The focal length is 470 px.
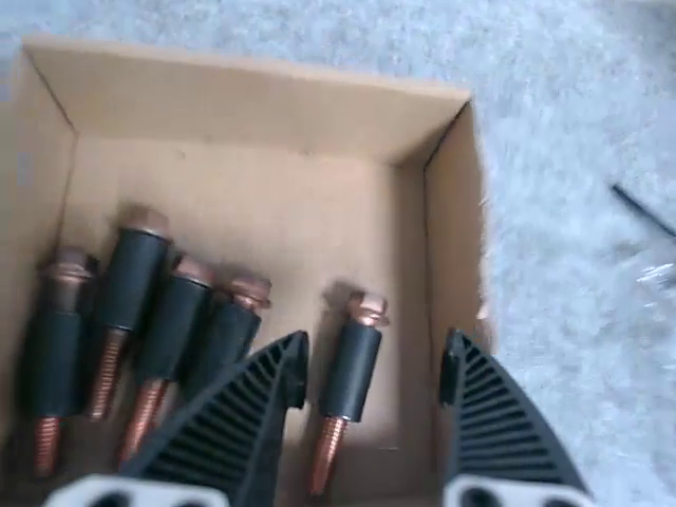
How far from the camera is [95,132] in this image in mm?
192

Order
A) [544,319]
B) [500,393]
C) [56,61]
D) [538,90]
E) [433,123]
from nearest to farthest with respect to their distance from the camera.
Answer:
[500,393] → [56,61] → [433,123] → [544,319] → [538,90]

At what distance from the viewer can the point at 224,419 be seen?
0.304 ft

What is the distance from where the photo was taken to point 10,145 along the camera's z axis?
0.151m

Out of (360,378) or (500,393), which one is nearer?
(500,393)

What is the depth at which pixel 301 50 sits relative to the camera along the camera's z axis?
0.232m

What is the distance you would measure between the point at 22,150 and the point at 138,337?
0.073 metres

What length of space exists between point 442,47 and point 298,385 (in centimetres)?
20.2

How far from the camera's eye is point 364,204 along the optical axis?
21.2 centimetres

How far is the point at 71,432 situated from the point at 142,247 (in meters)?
0.068

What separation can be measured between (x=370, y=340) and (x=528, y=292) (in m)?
0.083

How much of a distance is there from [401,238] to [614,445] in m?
0.125

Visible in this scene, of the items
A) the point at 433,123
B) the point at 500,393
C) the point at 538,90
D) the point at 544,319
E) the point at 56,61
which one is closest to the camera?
the point at 500,393

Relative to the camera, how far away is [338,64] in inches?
9.19

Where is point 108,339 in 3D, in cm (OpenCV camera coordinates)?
(-8.3, 2.9, 16.3)

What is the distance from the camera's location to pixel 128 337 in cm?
16.6

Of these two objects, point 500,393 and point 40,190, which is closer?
point 500,393

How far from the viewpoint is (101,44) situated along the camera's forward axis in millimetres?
155

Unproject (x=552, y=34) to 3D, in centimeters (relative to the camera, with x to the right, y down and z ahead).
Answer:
(11.3, -12.3, 26.8)

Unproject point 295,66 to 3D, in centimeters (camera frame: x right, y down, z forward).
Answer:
(-1.9, -6.6, 16.8)

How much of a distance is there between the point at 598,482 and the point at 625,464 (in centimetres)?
1.6

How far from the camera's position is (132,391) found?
171 millimetres
